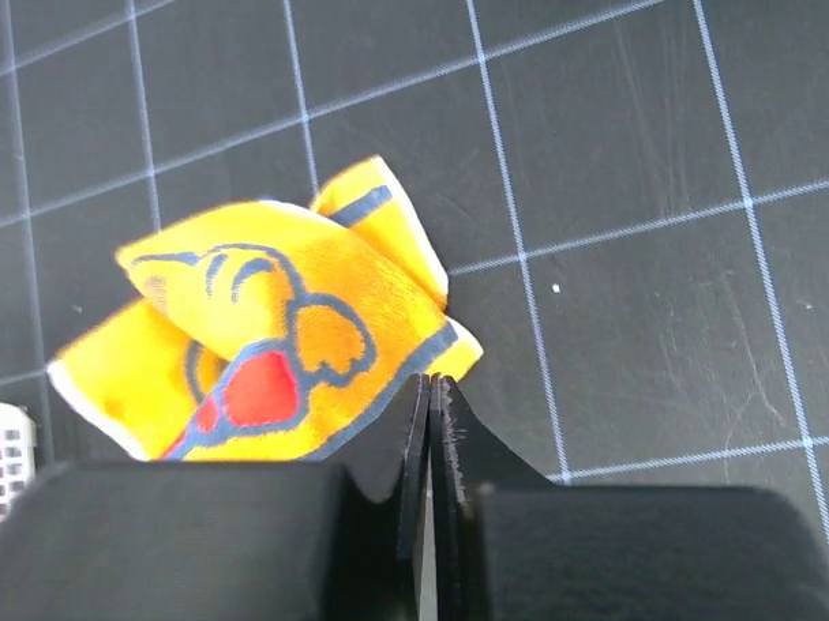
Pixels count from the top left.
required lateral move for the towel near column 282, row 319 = left
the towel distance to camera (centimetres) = 21.6
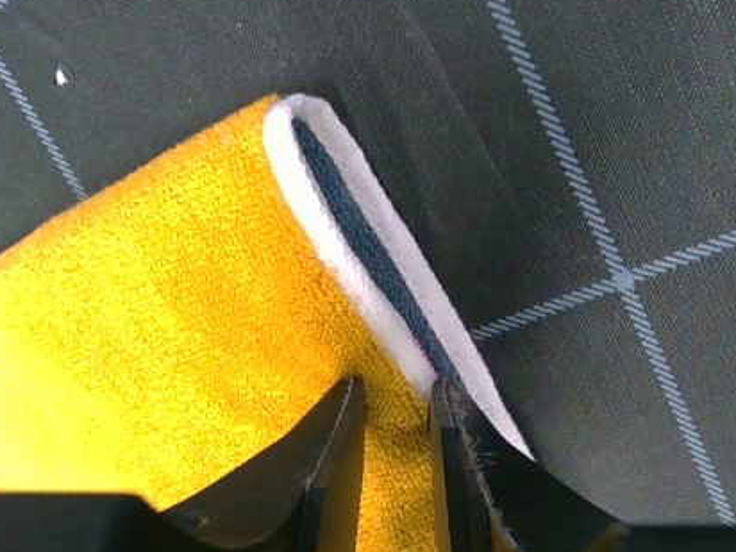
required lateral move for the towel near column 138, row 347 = left
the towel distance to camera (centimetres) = 15.6
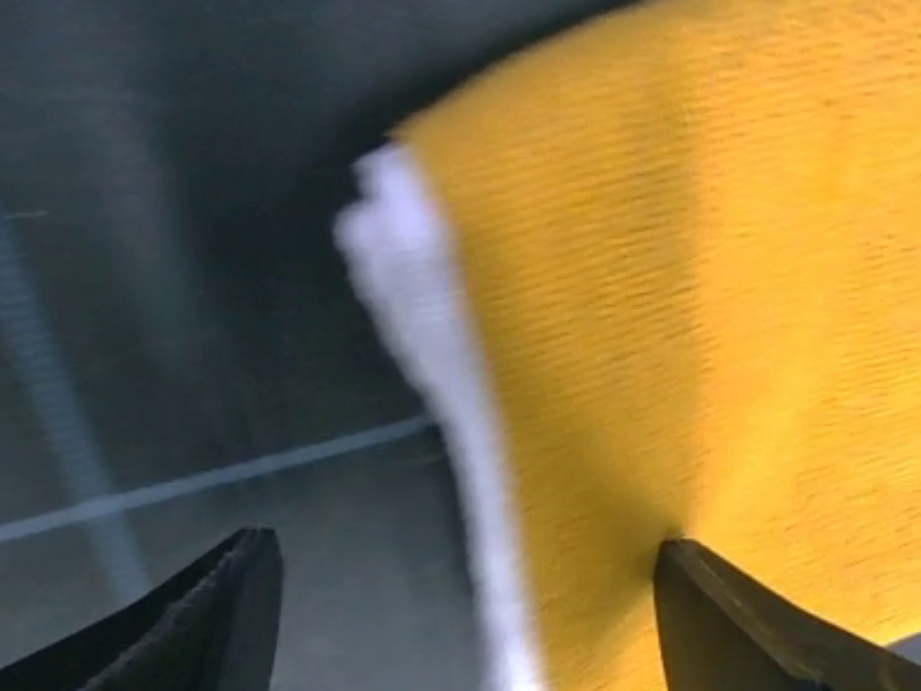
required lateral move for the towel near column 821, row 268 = right
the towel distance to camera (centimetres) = 14.4
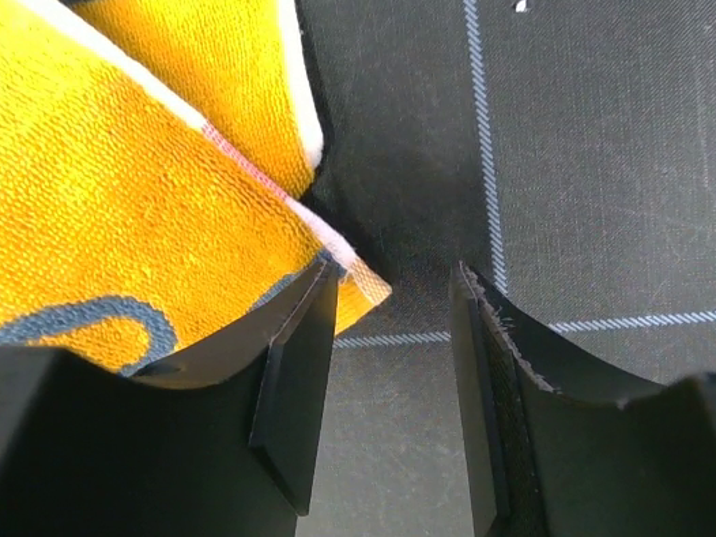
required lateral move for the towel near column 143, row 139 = left
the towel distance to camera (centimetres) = 14.3
